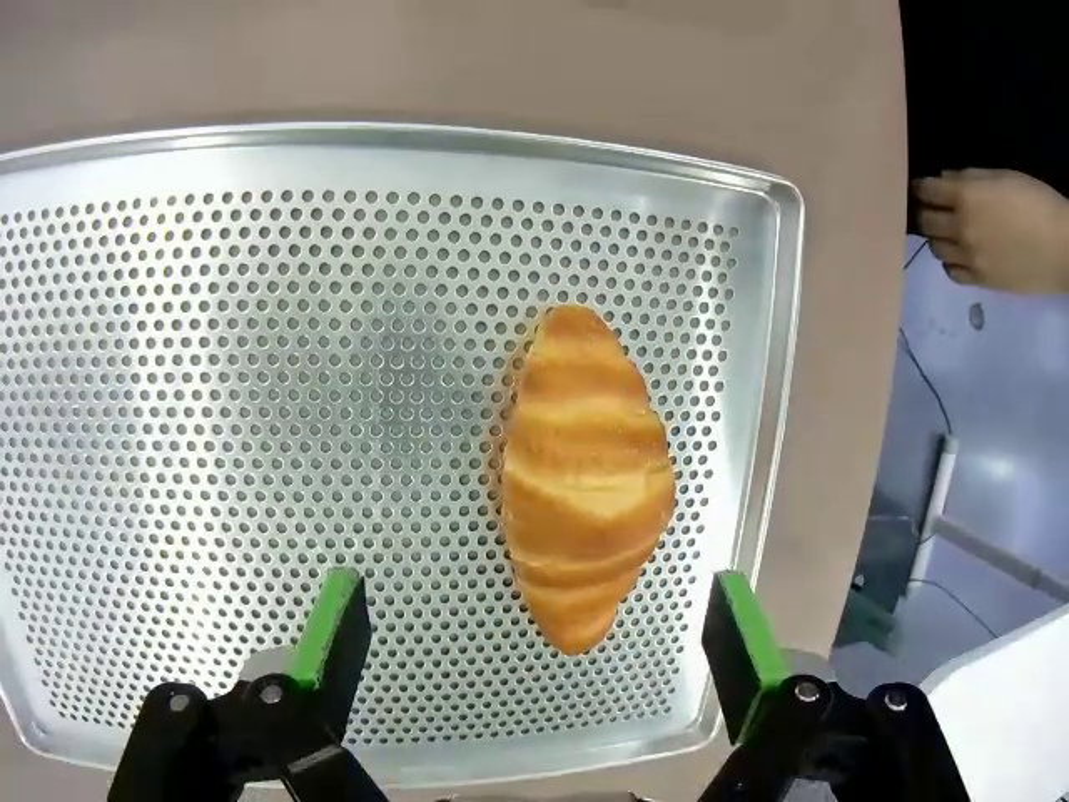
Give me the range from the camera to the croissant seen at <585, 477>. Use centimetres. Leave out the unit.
20.9
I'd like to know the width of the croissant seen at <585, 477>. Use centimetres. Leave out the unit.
6.5
